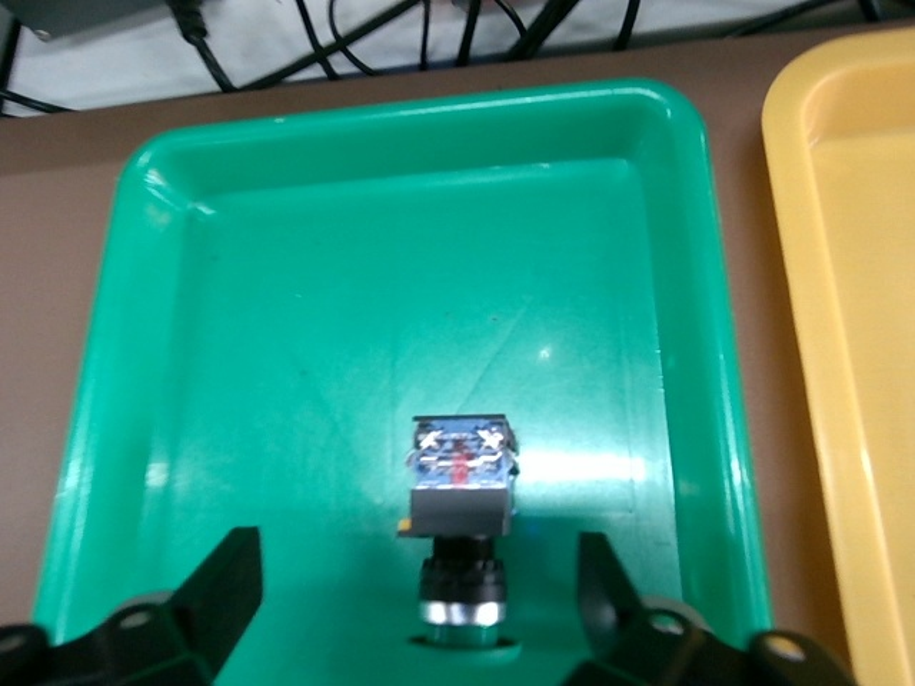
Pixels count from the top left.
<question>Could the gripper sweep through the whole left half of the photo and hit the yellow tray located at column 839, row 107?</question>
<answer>No.</answer>
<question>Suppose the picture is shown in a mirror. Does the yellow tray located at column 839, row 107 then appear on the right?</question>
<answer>No.</answer>
